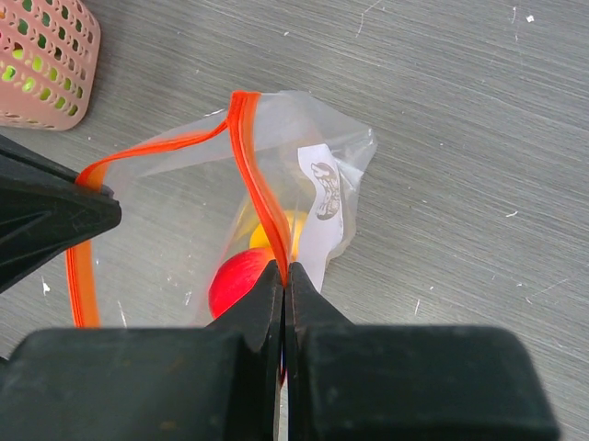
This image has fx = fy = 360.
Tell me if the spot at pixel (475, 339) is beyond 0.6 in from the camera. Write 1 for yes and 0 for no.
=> 1
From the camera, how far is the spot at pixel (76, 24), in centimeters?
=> 38.8 cm
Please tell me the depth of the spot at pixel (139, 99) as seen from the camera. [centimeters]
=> 43.2 cm
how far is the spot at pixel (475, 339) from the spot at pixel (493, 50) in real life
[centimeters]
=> 45.1 cm
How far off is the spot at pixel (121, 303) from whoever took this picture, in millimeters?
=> 420 mm
